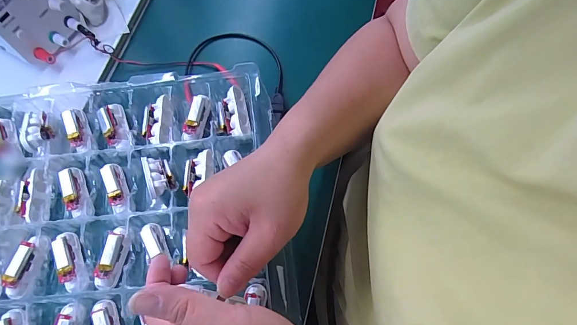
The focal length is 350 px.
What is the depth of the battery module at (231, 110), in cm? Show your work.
Edges: (233, 85), (235, 135)
Real size ≈ 5.6 cm
Size in the image = sqrt((235 - 233)^2 + (135 - 85)^2) = 50 px
Depth = focal length * real size / size in the image = 350 * 5.6 / 50 = 39.2 cm
